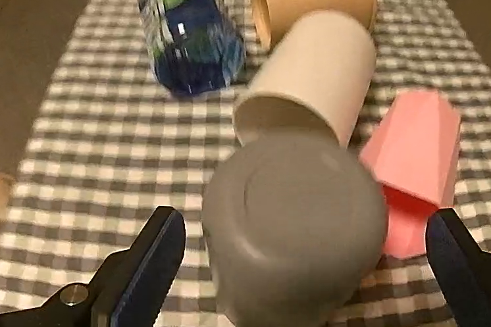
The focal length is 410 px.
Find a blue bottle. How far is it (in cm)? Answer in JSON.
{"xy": [187, 27], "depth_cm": 25.5}
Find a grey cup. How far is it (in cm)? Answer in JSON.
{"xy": [294, 234], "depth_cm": 12.7}
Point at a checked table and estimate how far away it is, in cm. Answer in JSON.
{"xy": [108, 132], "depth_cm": 26.1}
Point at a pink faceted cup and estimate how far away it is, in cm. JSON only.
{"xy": [414, 165], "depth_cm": 20.4}
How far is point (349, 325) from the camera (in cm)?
19.6
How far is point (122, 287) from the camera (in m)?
0.073
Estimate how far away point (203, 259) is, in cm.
21.2
